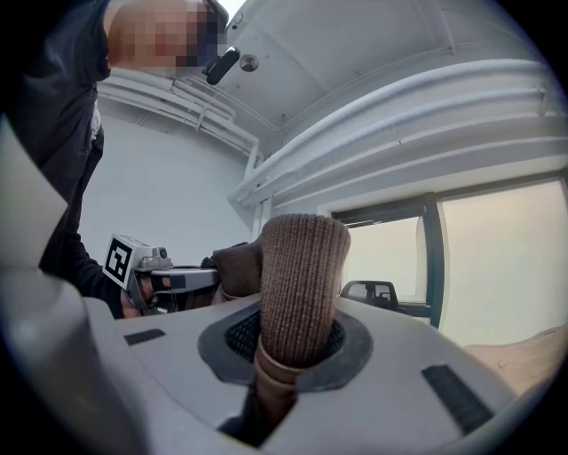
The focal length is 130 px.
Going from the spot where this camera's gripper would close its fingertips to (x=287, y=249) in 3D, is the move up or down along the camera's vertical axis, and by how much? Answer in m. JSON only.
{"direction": "up", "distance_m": 0.041}

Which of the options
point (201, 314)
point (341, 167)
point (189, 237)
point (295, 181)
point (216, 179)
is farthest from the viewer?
point (216, 179)

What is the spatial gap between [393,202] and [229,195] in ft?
6.03

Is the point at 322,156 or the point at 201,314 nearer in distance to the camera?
the point at 201,314

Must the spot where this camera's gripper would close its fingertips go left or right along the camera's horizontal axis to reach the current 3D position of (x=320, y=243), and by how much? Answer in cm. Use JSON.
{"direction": "right", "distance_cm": 2.6}

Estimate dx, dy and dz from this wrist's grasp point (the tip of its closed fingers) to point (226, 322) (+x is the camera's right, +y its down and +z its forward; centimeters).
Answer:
(-2.4, -0.2, -4.7)

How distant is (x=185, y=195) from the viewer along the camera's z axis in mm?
1377

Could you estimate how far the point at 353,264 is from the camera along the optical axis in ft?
4.04

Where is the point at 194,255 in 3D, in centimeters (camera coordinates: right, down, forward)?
(-105.0, 34.2, 137.7)

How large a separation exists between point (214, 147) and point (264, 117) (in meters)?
0.86

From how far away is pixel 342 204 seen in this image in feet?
3.89

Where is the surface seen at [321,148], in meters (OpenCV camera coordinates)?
(0.245, -0.513, 0.801)

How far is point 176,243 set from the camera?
1258 millimetres

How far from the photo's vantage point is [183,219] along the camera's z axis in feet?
4.39

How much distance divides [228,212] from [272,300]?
1835 millimetres

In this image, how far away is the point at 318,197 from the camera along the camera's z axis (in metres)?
1.29

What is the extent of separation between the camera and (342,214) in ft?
4.47

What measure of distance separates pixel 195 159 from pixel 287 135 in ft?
4.34

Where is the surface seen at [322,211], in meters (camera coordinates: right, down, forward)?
(0.378, -0.142, 1.306)

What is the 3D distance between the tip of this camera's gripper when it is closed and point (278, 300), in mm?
41

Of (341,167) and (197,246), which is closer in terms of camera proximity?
(341,167)

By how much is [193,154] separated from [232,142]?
0.56m

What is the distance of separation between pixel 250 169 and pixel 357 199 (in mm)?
1305

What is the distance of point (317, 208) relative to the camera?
1.27 meters

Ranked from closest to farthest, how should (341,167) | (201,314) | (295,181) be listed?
(201,314) < (341,167) < (295,181)

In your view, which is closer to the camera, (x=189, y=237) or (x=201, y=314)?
(x=201, y=314)

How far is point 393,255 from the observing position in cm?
96.7
